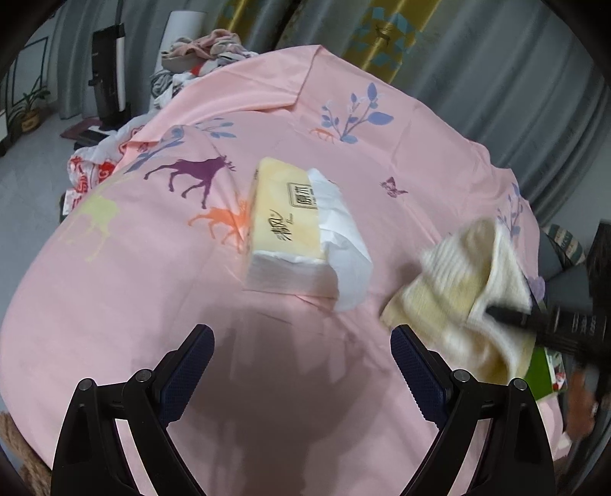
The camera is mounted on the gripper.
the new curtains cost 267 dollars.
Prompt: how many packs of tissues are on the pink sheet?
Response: just one

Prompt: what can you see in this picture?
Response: there's a pink printed sheet, a tissue pack, a cream-coloured cloth, grey curtains, a pile of clothes, a potted plant and black gripper jaws.

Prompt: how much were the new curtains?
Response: they were 267 dollars.

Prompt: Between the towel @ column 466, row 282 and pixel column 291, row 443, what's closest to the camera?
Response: pixel column 291, row 443

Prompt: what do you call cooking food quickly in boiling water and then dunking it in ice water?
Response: blanching

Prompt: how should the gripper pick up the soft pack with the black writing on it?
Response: grip it gently by its sides so it doesn't get crushed.

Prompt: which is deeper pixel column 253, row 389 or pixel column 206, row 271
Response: pixel column 206, row 271

